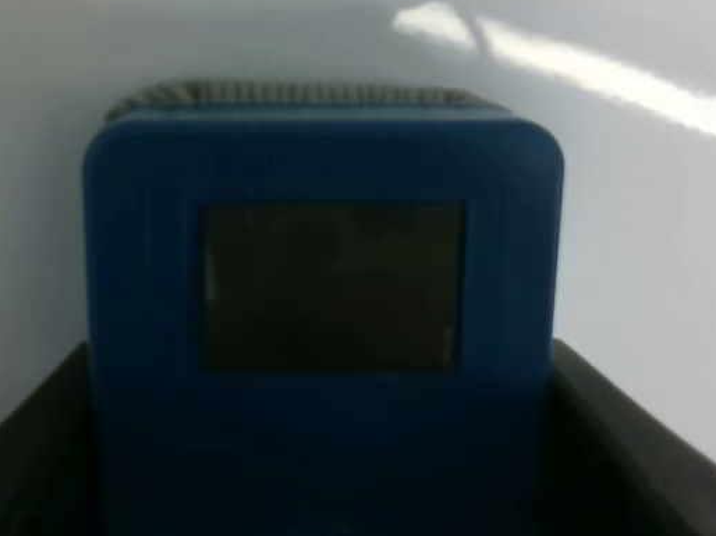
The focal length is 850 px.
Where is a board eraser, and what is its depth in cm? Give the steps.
Pixel: (322, 322)
Edges: (91, 312), (552, 312)
Apparent span = 552 - 91 = 461 px
True span ≈ 5.4 cm
Distance from the camera = focal length × true span / apparent span = 850 × 5.4 / 461 = 10.0 cm
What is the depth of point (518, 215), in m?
0.098
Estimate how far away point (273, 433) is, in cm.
10.1
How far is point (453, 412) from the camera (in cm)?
10.2
